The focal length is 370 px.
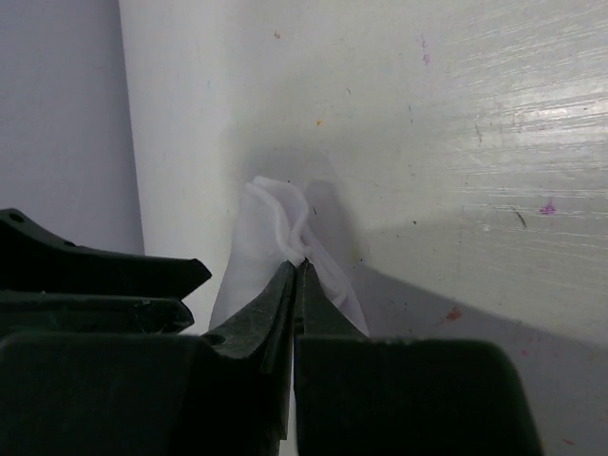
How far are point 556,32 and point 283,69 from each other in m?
0.122

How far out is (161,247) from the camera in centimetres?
49.6

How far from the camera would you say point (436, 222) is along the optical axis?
113mm

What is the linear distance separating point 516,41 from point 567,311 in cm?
6.4

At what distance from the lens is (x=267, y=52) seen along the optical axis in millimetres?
188

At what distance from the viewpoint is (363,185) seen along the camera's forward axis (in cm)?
13.9

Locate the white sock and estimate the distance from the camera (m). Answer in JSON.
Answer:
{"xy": [271, 229], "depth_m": 0.163}

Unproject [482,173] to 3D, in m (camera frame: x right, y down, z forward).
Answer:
(0.045, -0.014, 0.098)

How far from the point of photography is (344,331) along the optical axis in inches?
3.19

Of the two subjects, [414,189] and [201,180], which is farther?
[201,180]

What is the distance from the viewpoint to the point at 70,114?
1.908 feet

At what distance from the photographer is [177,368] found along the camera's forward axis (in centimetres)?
3.3

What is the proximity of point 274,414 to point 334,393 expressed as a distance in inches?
1.76

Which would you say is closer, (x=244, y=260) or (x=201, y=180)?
(x=244, y=260)

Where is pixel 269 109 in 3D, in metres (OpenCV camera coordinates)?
(-0.022, -0.060, 0.193)

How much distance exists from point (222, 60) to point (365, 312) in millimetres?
185

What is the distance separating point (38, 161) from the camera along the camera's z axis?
0.567 meters

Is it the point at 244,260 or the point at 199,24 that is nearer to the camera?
the point at 244,260
